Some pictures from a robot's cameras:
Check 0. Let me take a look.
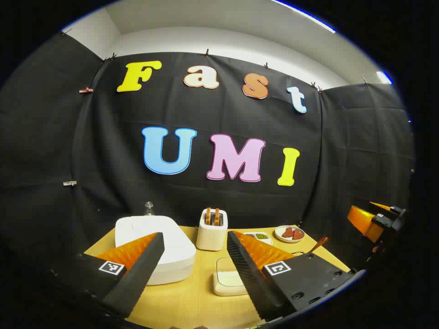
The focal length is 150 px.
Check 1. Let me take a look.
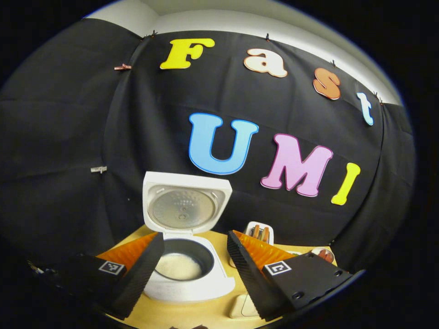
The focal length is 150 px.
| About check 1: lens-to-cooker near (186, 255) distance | 43.7 cm |
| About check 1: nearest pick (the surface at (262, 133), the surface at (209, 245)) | the surface at (209, 245) |
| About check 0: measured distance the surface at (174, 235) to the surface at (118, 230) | 21.4 cm |
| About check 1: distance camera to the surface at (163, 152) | 71.7 cm |
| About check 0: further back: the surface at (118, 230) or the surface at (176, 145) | the surface at (176, 145) |
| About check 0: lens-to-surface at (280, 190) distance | 97.9 cm |
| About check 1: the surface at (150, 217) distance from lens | 38.5 cm |
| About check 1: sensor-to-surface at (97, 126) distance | 58.9 cm |
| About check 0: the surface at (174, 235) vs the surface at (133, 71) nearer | the surface at (174, 235) |
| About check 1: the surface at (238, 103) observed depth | 66.1 cm |
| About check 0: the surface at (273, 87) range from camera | 93.0 cm |
